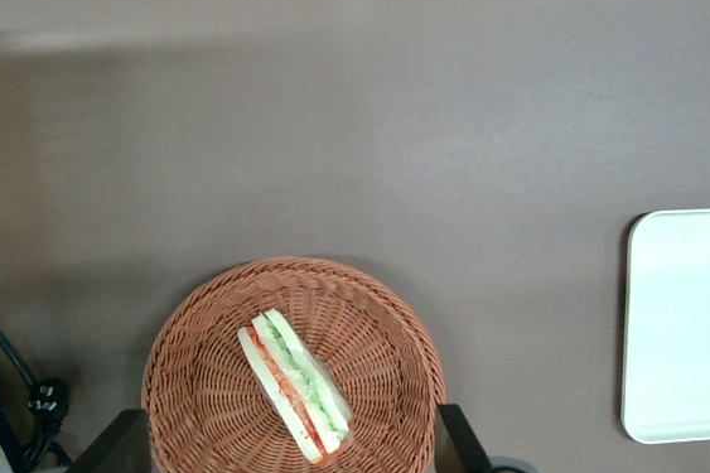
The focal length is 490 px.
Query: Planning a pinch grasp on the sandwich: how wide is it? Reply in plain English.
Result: Around 5.3 centimeters, I'd say.
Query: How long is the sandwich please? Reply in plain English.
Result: My estimate is 14.8 centimeters.
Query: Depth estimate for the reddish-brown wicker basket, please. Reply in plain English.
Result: About 51.8 centimeters from the camera.
